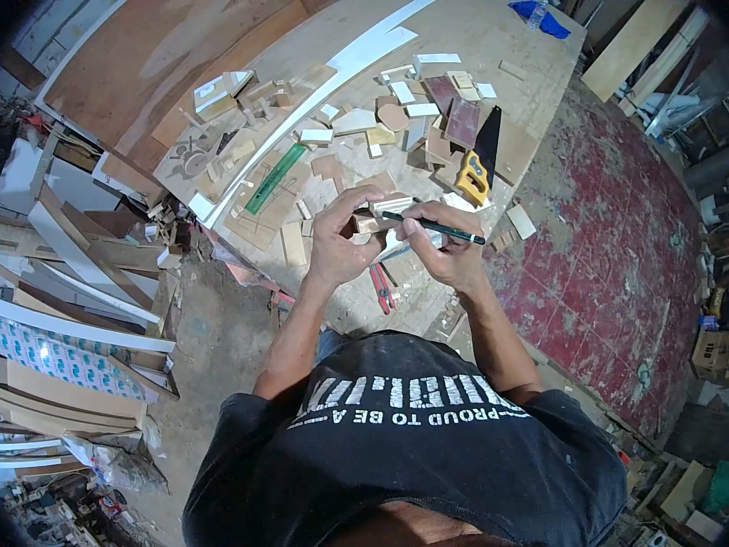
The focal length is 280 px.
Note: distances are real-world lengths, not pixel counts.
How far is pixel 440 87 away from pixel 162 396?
2.275 metres

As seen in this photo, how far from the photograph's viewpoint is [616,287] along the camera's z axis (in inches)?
51.04

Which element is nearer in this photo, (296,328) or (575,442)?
(575,442)

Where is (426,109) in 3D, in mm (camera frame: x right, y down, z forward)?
(199, -539, 791)

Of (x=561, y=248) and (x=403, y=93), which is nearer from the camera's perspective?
(x=403, y=93)

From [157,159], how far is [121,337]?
1.047 metres

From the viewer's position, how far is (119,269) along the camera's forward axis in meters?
1.281

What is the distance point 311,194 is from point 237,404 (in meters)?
0.604

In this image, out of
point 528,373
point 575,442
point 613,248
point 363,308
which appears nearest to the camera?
point 575,442

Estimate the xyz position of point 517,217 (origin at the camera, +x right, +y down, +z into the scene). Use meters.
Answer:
(0.815, -0.304, 1.322)

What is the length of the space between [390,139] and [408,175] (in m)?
0.131

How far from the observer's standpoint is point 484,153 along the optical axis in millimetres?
739

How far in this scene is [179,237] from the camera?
151.8cm

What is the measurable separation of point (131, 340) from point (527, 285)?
2318 mm

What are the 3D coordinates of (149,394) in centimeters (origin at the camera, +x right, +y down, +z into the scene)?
(-147.6, 81.0, 136.1)

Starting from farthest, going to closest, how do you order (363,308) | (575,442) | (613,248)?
(613,248)
(363,308)
(575,442)

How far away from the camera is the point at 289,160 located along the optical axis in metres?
0.792

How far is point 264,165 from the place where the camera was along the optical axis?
2.600 feet

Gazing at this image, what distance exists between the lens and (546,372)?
1.334 meters

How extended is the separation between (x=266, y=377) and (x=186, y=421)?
1694 millimetres

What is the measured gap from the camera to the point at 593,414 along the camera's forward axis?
4.036 feet

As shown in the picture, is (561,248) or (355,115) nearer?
(355,115)

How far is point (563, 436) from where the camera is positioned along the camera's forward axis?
0.189 metres
